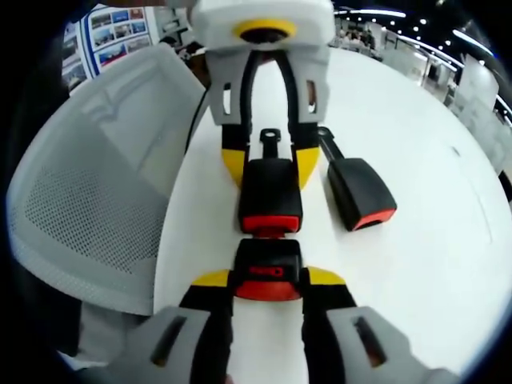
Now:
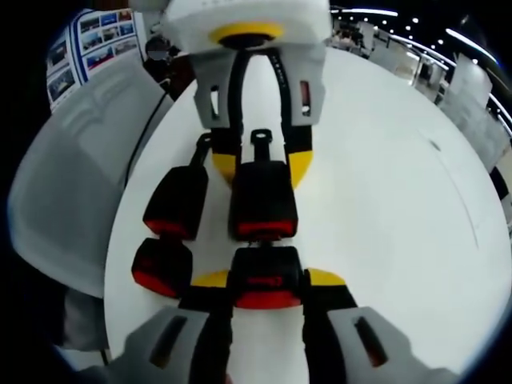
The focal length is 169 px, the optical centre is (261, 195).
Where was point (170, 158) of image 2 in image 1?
hidden
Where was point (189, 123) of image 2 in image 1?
hidden
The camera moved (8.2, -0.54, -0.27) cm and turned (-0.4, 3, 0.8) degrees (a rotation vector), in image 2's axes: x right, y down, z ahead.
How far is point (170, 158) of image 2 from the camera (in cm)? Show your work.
Same point in image 1: hidden, so can't triangulate
Estimated depth ≈ 21.4 cm
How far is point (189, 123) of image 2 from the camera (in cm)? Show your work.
Same point in image 1: hidden, so can't triangulate
Estimated depth ≈ 26.3 cm
